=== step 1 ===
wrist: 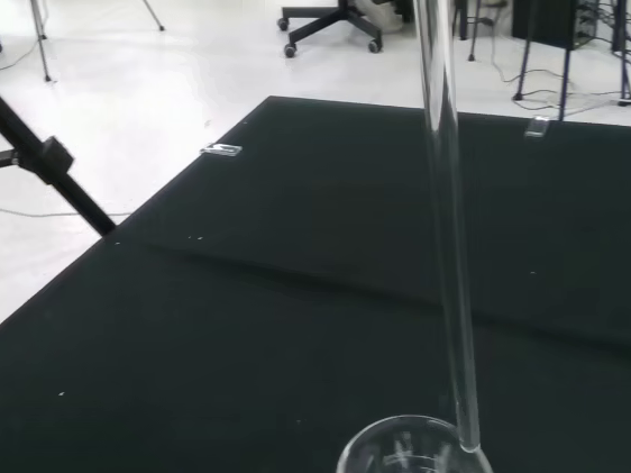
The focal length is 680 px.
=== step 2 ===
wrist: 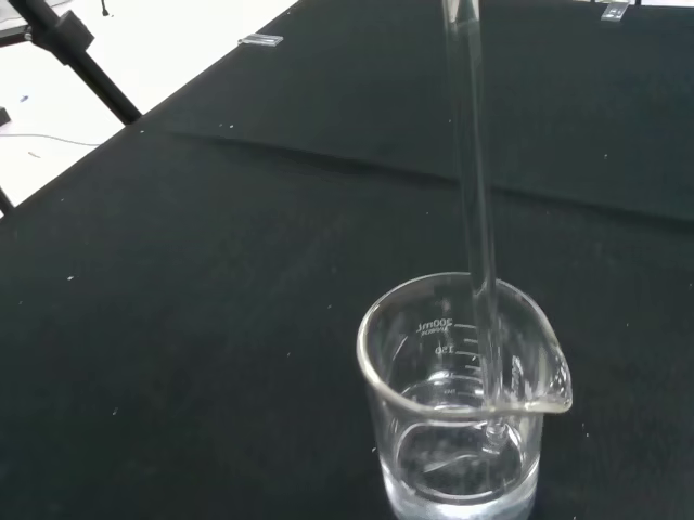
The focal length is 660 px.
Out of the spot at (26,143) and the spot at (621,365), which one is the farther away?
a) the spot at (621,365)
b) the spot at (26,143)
b)
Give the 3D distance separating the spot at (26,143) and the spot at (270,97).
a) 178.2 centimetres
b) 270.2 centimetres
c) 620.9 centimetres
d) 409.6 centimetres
a)
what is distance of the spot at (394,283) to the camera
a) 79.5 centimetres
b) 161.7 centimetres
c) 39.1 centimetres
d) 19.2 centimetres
c)
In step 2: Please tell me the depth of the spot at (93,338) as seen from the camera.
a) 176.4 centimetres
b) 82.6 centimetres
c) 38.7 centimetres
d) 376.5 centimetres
c)
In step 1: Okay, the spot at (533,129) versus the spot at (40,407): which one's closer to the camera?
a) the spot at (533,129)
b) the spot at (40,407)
b)
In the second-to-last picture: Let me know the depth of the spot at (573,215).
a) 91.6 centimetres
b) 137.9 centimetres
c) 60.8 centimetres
c)
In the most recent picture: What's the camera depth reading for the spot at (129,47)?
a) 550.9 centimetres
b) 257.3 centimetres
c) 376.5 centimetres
b)
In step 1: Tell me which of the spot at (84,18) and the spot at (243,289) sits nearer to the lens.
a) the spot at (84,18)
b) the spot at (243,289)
b)
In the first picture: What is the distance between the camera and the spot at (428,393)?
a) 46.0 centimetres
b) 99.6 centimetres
a)
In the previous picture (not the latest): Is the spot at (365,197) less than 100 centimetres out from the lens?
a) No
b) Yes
b)
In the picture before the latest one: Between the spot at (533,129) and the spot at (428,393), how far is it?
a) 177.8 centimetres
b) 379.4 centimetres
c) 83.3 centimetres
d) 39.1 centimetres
d)
